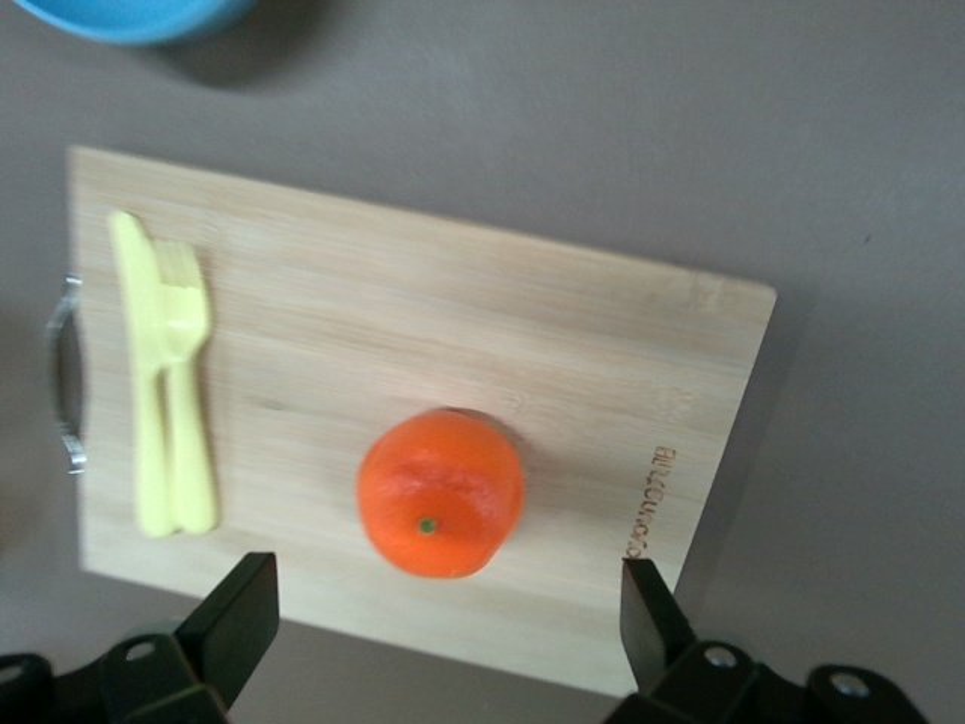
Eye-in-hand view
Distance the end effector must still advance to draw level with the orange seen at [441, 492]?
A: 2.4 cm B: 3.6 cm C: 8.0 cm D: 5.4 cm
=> C
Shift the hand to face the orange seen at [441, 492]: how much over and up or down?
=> Left by 0.9 cm; up by 0.4 cm
